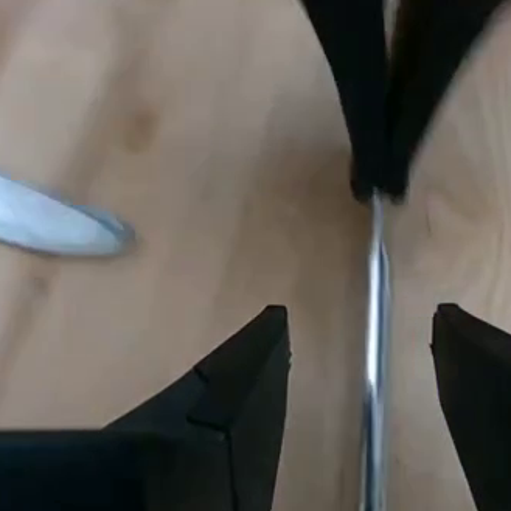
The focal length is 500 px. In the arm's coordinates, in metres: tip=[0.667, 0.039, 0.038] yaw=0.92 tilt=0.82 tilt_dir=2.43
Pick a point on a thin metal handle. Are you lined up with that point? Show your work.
Thin metal handle: at (379, 289)
Spot straight below the gripper: (342, 361)
Error right in the picture ≈ 0.011 m
Error up in the picture ≈ 0.021 m
Picture right, in the arm's axes = (cos(yaw), sin(yaw)) = (cos(0.92), sin(0.92)) = (0.606, 0.796)
Picture up, in the arm's axes = (-sin(yaw), cos(yaw)) = (-0.796, 0.606)
Move = error right × picture right + error up × picture up = 0.011 × (0.606, 0.796) + 0.021 × (-0.796, 0.606) = (-0.010, 0.021) m
Target = tip + move = (0.667, 0.039) + (-0.010, 0.021) = (0.657, 0.060) m
Length of the move = √((-0.010)² + 0.021²) = 0.023 m
Lined up (within 0.02 m)? 0.023 ≥ 0.02, so no
